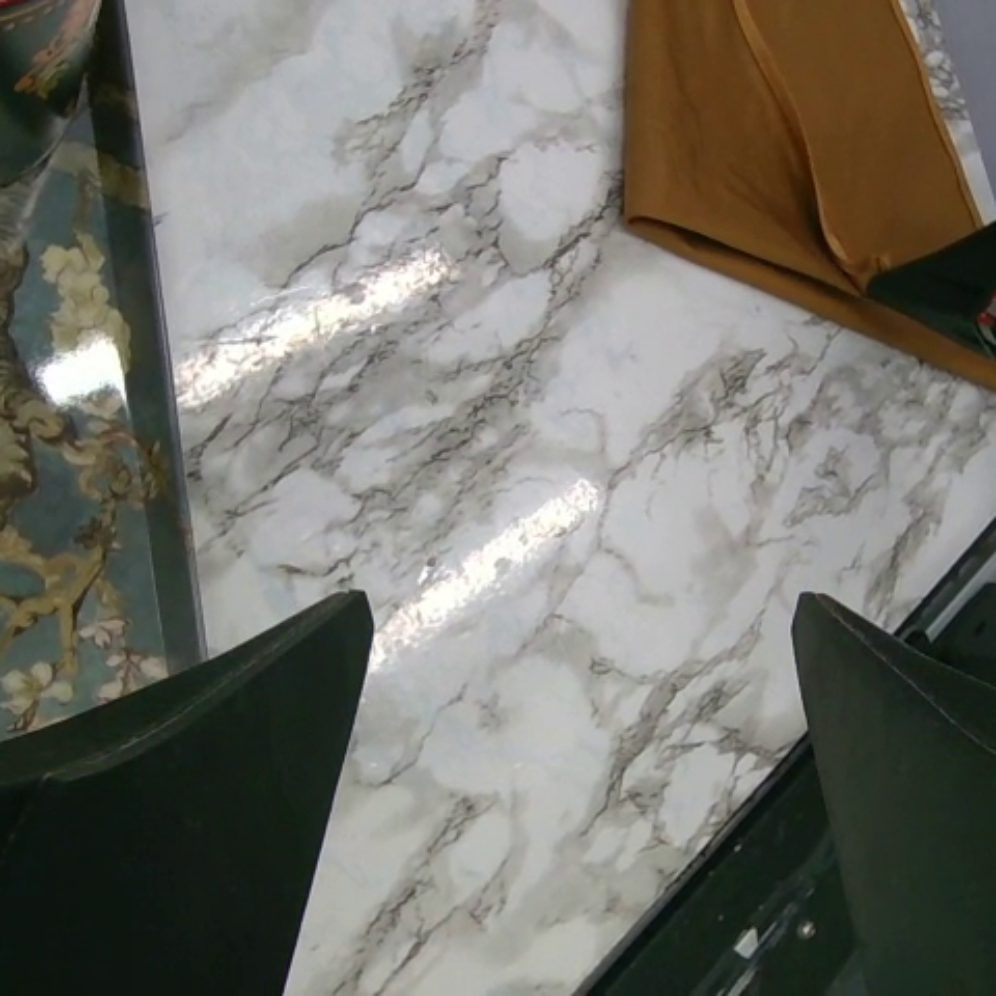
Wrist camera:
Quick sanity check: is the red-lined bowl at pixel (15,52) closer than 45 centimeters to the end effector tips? Yes.
